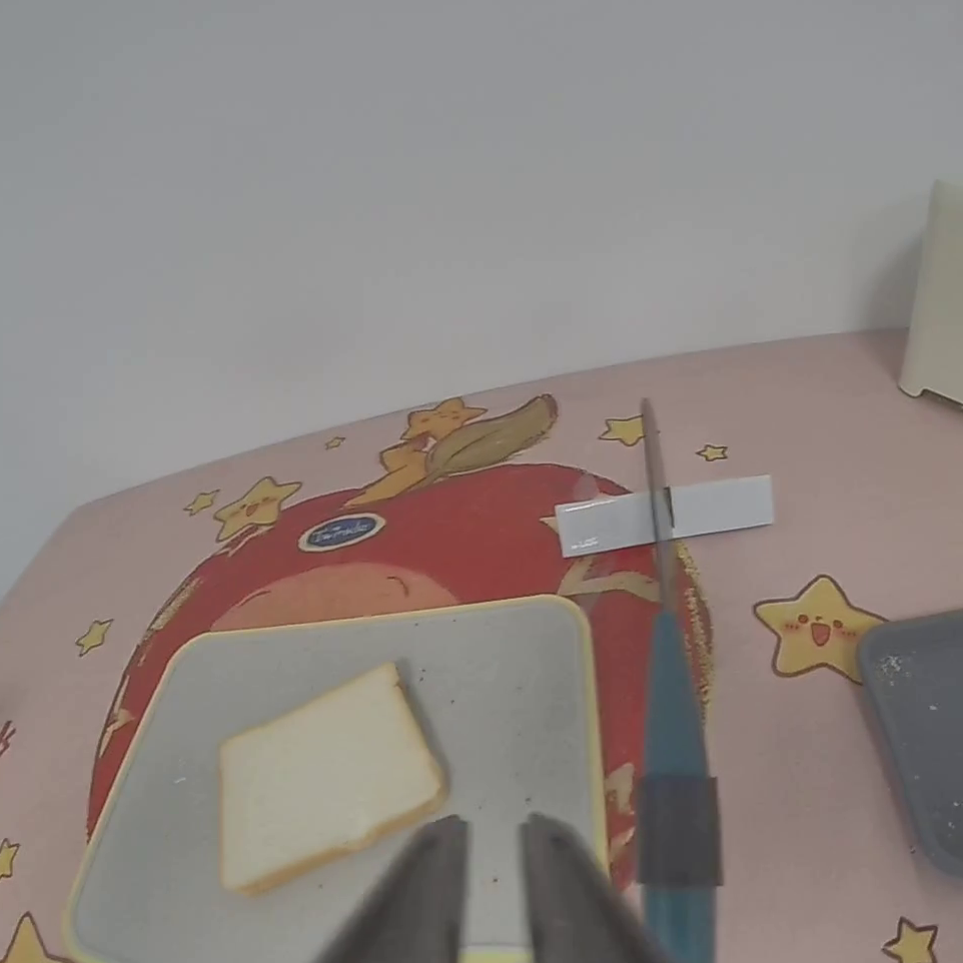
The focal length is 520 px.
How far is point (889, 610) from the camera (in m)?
0.208
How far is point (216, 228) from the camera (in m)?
0.357
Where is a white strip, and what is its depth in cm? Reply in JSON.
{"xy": [728, 509], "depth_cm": 25.9}
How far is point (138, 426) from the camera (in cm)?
48.3
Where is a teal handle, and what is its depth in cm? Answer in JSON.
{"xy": [677, 729], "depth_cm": 14.3}
